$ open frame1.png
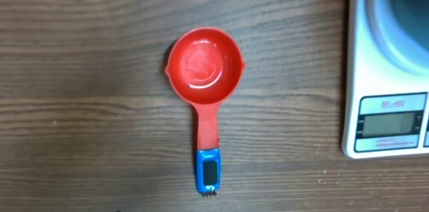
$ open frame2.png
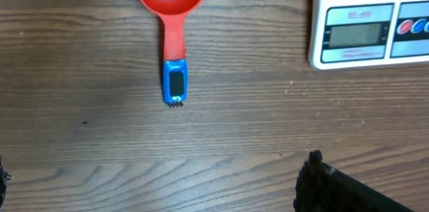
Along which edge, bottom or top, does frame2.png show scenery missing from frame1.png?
bottom
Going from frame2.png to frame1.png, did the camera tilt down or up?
up
